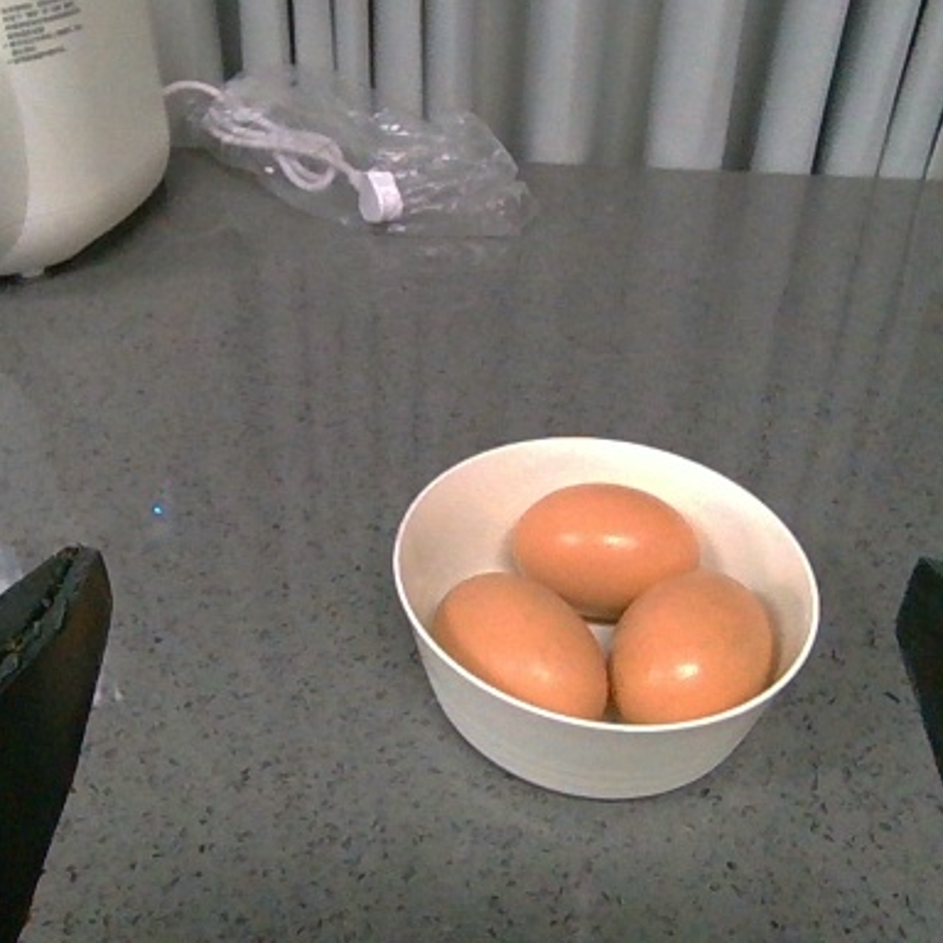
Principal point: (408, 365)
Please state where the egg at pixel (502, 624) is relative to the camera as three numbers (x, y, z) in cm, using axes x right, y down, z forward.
[2.5, 7.0, 26.4]
